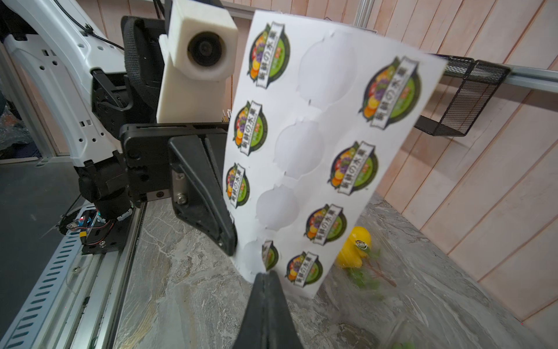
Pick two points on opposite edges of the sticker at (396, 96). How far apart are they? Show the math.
Real size ≈ 1.5 cm
Opposite edges: (377, 73), (410, 112)
Apparent size = √((410 − 377)² + (112 − 73)²) = 51 px
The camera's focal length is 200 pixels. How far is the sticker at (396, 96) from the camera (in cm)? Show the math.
Depth = focal length × real size ÷ apparent size = 200 × 1.5 ÷ 51 = 5.9 cm
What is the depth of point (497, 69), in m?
0.36
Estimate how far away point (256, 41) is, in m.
0.07
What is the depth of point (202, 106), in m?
0.15
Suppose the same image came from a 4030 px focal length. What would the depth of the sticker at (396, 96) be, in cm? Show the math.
Depth = focal length × real size ÷ apparent size = 4030 × 1.5 ÷ 51 = 118.5 cm
